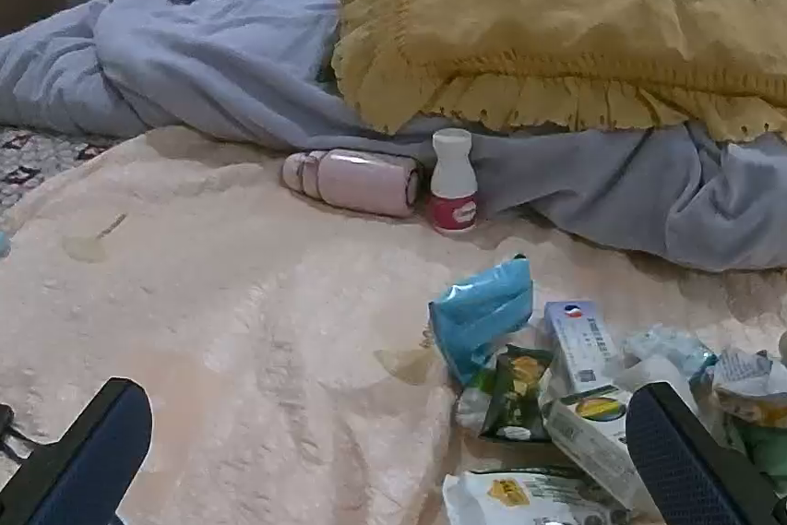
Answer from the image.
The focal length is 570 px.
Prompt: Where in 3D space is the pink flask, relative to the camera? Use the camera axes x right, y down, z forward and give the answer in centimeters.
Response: (-4.2, -5.8, 63.8)

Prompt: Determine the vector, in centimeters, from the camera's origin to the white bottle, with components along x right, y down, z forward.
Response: (6.8, -5.4, 59.7)

